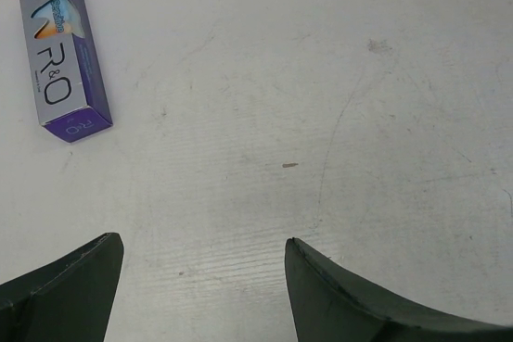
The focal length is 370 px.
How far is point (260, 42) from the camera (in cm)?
33.3
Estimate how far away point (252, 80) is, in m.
0.32
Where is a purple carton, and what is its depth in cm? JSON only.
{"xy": [70, 97], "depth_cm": 30.9}
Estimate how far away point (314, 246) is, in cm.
27.6
